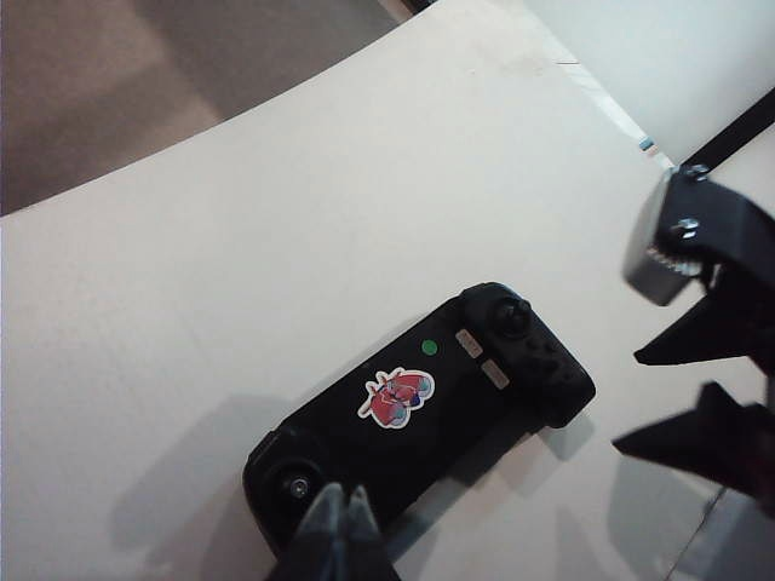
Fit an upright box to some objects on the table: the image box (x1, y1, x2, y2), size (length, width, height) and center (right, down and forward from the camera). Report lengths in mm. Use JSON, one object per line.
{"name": "black handheld game controller", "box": [243, 283, 595, 552], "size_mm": [210, 99, 49], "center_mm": [14, 71, 336]}

